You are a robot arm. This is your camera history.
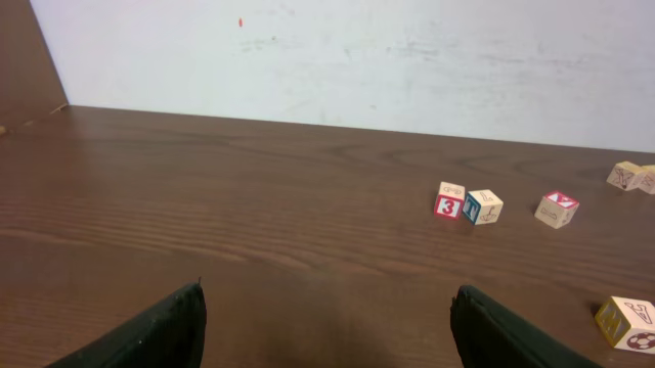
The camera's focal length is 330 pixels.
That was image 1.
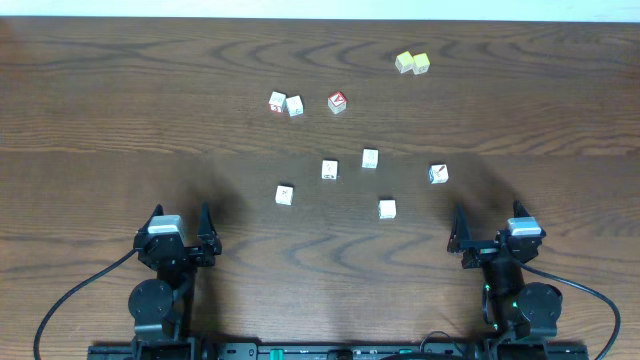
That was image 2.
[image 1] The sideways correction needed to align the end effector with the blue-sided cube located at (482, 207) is 171 millimeters to the right.
